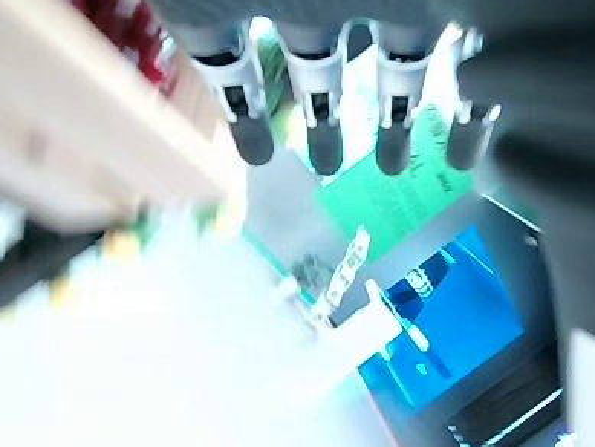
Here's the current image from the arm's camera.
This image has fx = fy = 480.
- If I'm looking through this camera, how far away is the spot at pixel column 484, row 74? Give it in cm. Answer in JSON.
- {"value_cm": 8.8}
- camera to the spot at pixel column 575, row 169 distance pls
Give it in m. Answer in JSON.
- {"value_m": 0.087}
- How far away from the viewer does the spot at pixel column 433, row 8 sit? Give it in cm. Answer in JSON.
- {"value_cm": 9.2}
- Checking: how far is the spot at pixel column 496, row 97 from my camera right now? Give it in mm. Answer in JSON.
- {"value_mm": 91}
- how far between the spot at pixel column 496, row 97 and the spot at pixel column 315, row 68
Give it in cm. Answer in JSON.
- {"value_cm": 9.6}
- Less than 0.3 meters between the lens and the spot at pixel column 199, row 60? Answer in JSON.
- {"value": true}
